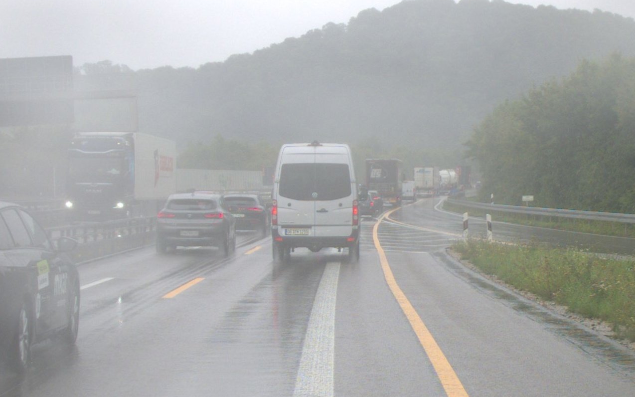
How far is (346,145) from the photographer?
37.4 metres

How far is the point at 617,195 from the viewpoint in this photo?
7968cm

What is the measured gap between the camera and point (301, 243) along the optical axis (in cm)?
3742

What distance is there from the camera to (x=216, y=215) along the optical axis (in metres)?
41.9

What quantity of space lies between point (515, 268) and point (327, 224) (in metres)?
5.46

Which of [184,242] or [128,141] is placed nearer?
[184,242]

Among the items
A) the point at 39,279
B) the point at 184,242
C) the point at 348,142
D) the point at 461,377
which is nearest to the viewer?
the point at 39,279

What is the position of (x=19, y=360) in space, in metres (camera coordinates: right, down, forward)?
(-2.27, 1.22, 13.01)

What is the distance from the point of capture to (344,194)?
3739cm

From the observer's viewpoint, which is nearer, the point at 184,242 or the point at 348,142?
the point at 348,142

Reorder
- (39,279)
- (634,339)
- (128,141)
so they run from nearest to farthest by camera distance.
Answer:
(39,279), (634,339), (128,141)

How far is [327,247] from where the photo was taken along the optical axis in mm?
37875

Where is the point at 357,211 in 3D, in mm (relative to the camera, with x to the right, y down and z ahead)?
(870, 281, 37271)

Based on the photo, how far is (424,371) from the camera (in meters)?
14.4

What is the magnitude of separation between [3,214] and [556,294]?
43.9 feet

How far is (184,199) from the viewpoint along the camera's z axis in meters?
41.9

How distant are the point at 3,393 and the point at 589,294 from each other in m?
12.4

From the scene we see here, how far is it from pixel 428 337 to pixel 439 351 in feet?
5.97

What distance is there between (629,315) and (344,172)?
17.2 meters

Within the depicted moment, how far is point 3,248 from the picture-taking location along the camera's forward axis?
12860 millimetres

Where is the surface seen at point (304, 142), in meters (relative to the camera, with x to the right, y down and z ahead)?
(-0.29, -1.21, 37.55)

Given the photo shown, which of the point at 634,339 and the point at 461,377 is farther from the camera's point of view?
the point at 634,339

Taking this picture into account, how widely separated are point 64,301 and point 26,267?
379 mm
